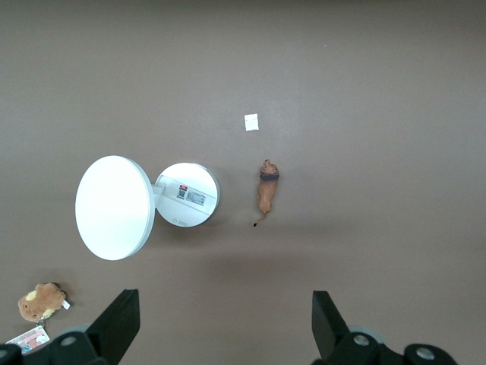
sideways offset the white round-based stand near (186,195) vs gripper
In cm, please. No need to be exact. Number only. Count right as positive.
-10

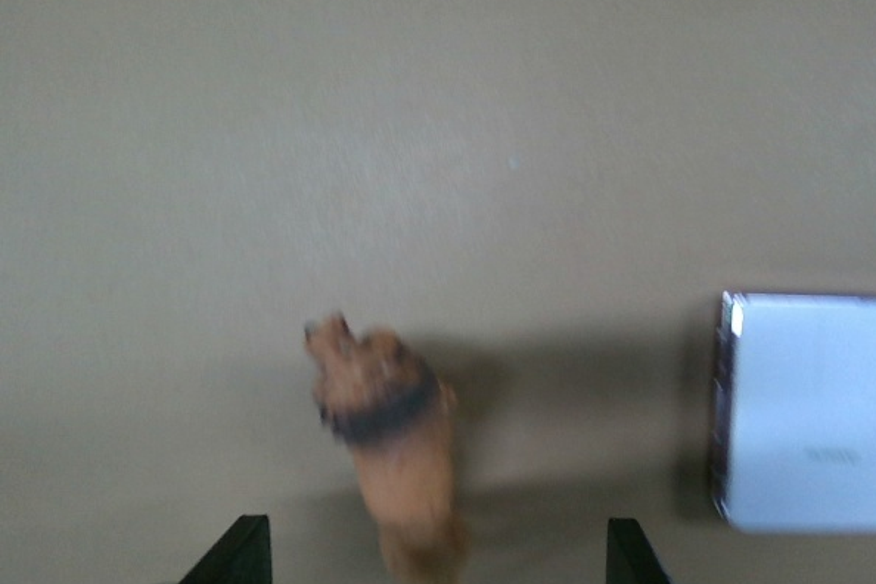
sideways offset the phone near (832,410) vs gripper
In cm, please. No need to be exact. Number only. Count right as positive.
14

